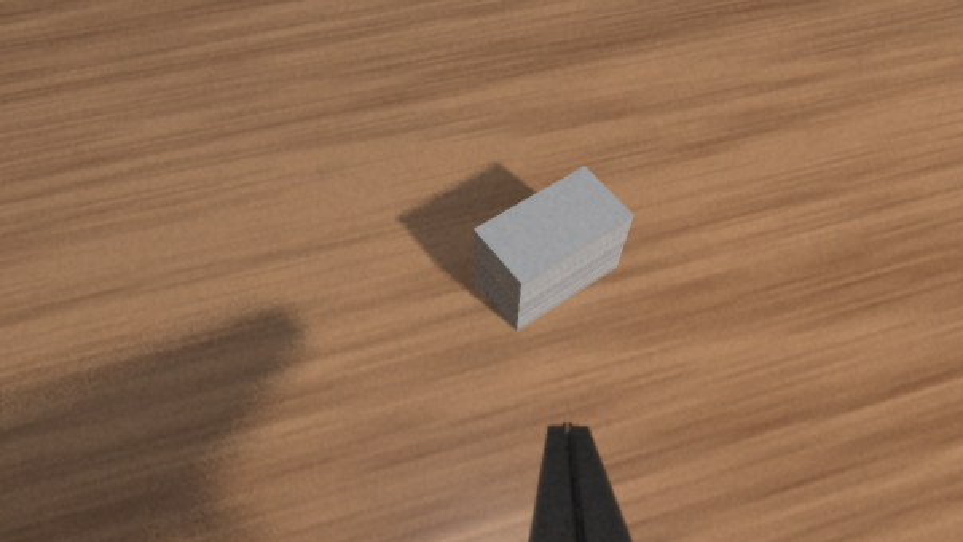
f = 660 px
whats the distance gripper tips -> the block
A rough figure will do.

9 cm

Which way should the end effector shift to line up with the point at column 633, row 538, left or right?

Right

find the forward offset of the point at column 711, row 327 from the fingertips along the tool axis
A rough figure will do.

10 cm

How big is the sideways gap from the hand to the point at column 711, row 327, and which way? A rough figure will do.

6 cm to the right

